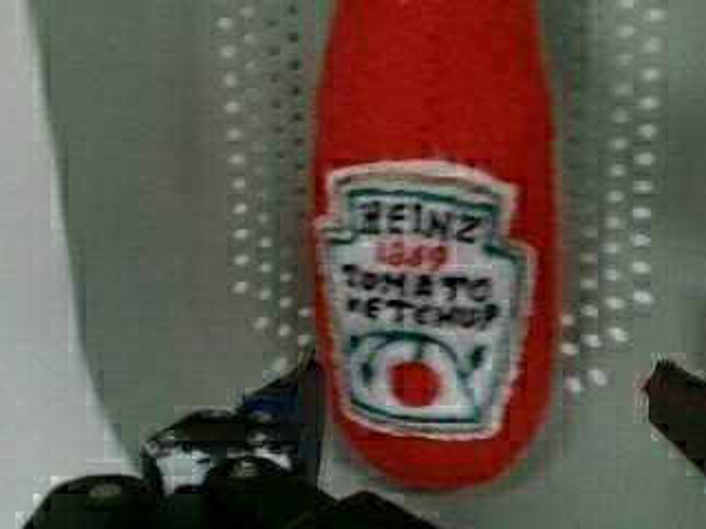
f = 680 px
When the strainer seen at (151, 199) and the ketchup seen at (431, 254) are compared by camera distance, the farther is the strainer.
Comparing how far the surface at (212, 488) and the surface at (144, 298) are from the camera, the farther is the surface at (144, 298).
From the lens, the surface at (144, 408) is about 186 millimetres away.
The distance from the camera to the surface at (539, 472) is 184 millimetres.
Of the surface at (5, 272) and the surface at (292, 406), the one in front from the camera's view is the surface at (292, 406).
